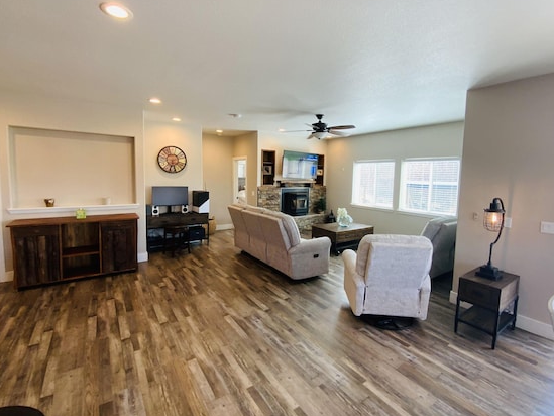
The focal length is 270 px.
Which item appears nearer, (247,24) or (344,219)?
(247,24)

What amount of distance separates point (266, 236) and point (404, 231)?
3.73m

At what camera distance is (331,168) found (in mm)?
8237

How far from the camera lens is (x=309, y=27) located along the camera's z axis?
2008 millimetres

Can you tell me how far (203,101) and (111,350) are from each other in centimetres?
338

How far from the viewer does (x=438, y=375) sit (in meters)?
2.33

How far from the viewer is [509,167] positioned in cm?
301

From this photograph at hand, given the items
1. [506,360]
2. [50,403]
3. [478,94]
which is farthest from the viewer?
[478,94]

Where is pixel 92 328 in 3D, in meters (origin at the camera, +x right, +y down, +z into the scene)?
(-1.94, 1.26, 3.02)

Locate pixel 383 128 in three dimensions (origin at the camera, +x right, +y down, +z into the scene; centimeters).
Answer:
(255, -190, 629)

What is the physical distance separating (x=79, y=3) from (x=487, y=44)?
3123mm

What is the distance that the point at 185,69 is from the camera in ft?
9.59

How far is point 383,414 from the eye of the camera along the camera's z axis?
1956 mm

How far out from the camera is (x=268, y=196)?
23.8 ft

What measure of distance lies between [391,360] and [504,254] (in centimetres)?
194

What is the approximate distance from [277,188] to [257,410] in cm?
571

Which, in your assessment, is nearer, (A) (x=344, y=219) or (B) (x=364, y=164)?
(A) (x=344, y=219)

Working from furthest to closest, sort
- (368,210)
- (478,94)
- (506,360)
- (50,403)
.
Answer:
(368,210), (478,94), (506,360), (50,403)

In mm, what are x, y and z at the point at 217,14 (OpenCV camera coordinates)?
(-418, -1370, 1875)

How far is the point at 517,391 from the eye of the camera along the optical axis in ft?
7.06

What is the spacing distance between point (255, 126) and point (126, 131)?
8.89 feet

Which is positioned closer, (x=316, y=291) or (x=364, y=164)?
(x=316, y=291)

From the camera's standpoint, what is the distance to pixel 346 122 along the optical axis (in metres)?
5.68
